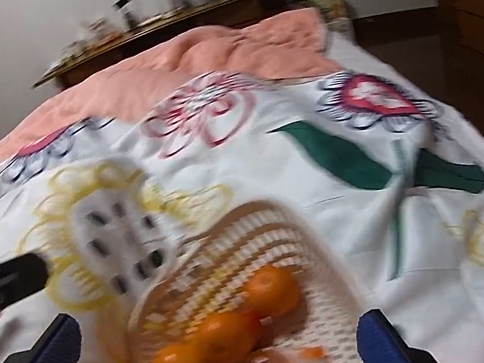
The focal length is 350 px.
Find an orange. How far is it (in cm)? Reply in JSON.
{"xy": [273, 290], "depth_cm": 24.1}
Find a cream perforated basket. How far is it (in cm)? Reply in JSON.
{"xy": [257, 234], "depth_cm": 25.4}
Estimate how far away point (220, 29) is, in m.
1.128
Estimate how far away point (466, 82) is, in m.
1.545
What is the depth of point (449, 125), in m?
0.459
